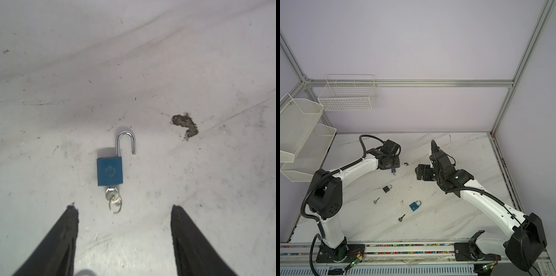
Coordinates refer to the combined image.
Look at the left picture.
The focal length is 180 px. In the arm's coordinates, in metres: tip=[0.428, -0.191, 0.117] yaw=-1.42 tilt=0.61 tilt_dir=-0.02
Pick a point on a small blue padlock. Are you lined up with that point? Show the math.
Small blue padlock: at (109, 171)
Where the gripper would land if lowered vertically: (115, 184)
Offset right in the picture ≈ -0.004 m
Offset up in the picture ≈ 0.012 m
Picture right, in the arm's axes = (cos(yaw), sin(yaw)) = (cos(-1.42), sin(-1.42)) = (0.150, -0.989)
Picture up, in the arm's axes = (-sin(yaw), cos(yaw)) = (0.989, 0.150)
Move = offset right × picture right + offset up × picture up = -0.004 × (0.150, -0.989) + 0.012 × (0.989, 0.150) = (0.011, 0.006) m
New position = tip + move = (0.428, -0.191) + (0.011, 0.006) = (0.439, -0.185) m
Length of the move = √(0.011² + 0.006²) = 0.013 m
Lined up (within 0.02 m)? 0.013 < 0.02, so yes
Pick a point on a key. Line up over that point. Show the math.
Key: at (111, 193)
Where the gripper would land if lowered vertically: (115, 184)
Offset right in the picture ≈ -0.002 m
Offset up in the picture ≈ -0.009 m
Picture right, in the arm's axes = (cos(yaw), sin(yaw)) = (cos(-1.42), sin(-1.42)) = (0.150, -0.989)
Picture up, in the arm's axes = (-sin(yaw), cos(yaw)) = (0.989, 0.150)
Move = offset right × picture right + offset up × picture up = -0.002 × (0.150, -0.989) + (-0.009) × (0.989, 0.150) = (-0.009, 0.001) m
New position = tip + move = (0.428, -0.191) + (-0.009, 0.001) = (0.419, -0.190) m
Length of the move = √((-0.009)² + 0.001²) = 0.009 m
Lined up before moving (within 0.02 m)? 0.009 < 0.02, so yes
